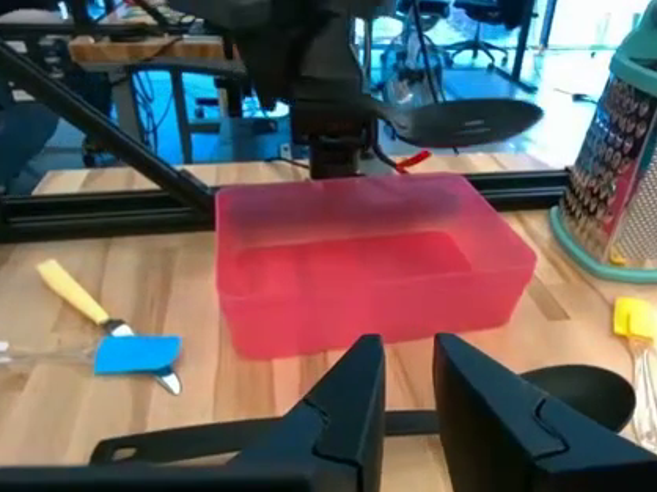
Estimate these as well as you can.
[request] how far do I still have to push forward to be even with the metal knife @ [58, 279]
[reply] 326 mm
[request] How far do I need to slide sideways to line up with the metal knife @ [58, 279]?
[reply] Left: 287 mm
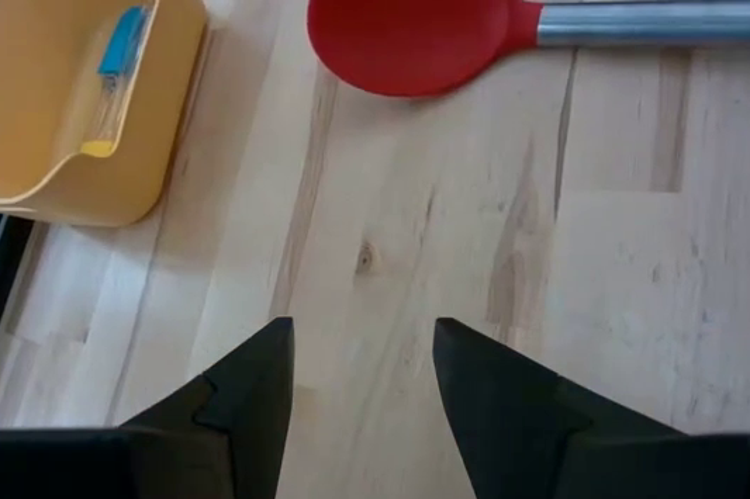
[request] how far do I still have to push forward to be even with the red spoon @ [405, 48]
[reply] 148 mm
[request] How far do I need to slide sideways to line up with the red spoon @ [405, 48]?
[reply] Right: 30 mm
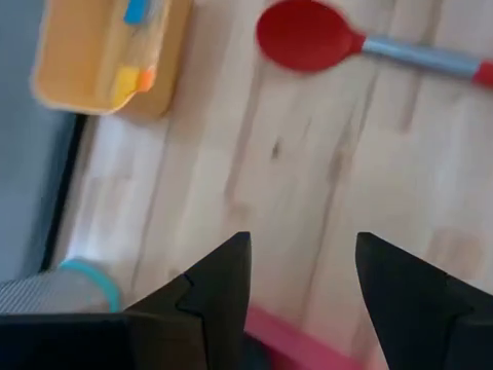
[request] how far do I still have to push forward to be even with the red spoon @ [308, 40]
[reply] 266 mm
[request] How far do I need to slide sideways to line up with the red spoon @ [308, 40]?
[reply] Right: 23 mm
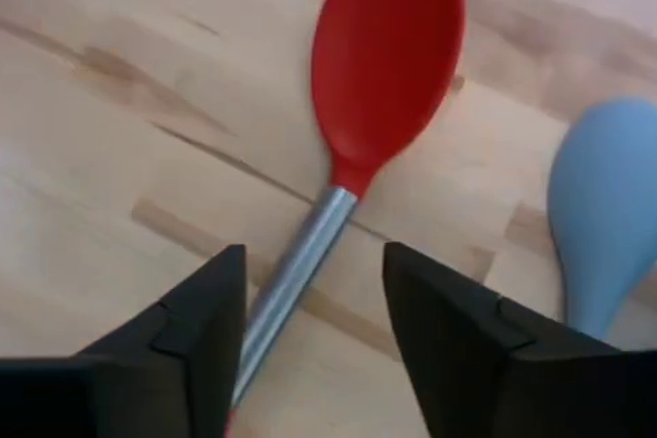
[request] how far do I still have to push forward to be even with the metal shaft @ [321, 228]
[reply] 73 mm
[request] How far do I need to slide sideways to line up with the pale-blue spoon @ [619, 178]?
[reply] Right: 134 mm
